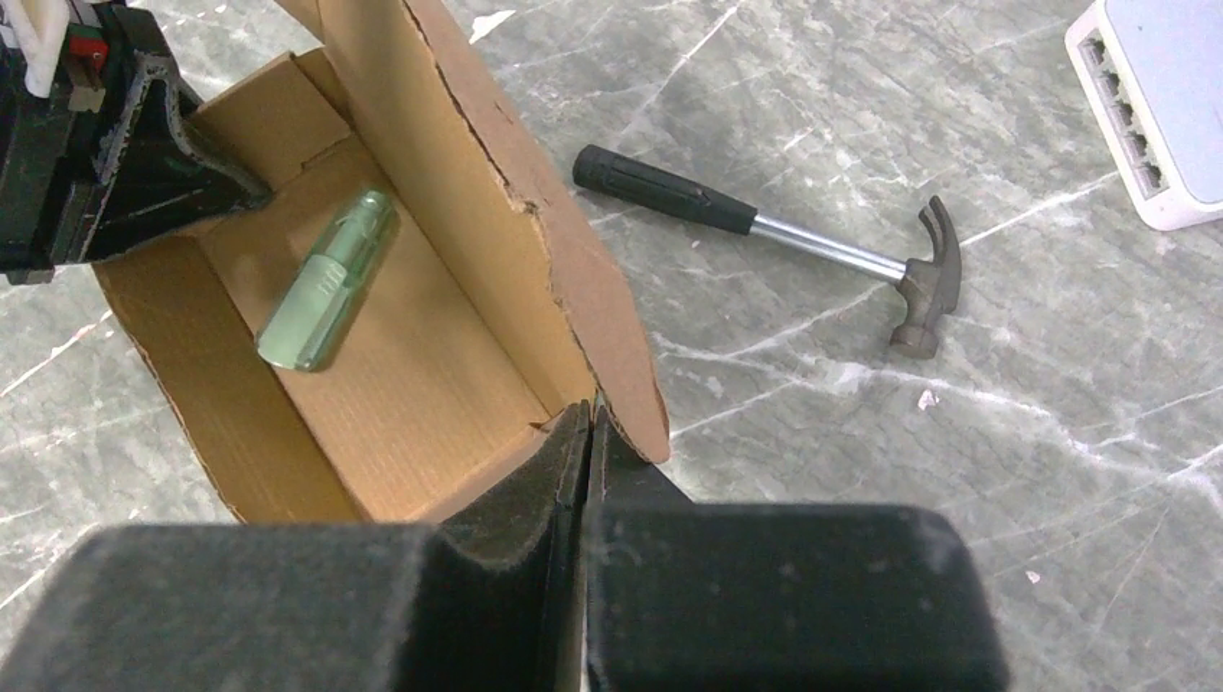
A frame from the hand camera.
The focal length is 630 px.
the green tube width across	2.7 cm
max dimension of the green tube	8.6 cm
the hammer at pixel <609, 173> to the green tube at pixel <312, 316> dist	14.0 cm
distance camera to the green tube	26.4 cm
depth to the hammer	26.8 cm
